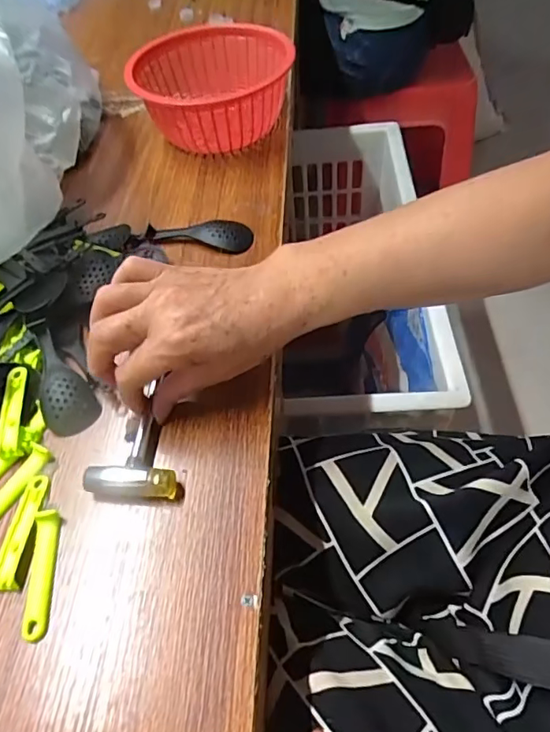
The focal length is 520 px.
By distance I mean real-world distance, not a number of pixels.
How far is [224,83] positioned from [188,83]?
0.045 m

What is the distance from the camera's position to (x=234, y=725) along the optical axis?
0.911 feet

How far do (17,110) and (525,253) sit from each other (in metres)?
0.398

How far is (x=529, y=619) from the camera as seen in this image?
0.336 metres

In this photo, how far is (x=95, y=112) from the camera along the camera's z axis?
2.115ft

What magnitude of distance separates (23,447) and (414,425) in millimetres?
446

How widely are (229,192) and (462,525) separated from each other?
0.392 m

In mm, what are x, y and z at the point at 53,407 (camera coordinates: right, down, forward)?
(-166, 31, 393)

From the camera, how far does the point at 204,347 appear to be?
1.111 feet

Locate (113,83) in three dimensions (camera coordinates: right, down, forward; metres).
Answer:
(-0.251, -0.441, 0.812)

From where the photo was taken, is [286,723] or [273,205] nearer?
[286,723]

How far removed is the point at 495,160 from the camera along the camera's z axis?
1.836m

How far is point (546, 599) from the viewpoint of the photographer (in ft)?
1.099

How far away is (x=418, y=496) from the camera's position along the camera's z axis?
41.3 centimetres

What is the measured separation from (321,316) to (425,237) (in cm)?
8.6

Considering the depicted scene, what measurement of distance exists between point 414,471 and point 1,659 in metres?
0.315

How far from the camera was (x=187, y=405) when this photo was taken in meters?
0.399

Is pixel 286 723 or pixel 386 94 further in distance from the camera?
pixel 386 94

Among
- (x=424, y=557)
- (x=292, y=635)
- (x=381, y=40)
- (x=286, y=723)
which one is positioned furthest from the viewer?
(x=381, y=40)

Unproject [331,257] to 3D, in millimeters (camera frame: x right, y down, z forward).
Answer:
(38, -72, 348)

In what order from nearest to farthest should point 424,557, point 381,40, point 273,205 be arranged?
1. point 424,557
2. point 273,205
3. point 381,40

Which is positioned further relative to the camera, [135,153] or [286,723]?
[135,153]

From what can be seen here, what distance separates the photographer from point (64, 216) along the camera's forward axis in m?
0.529
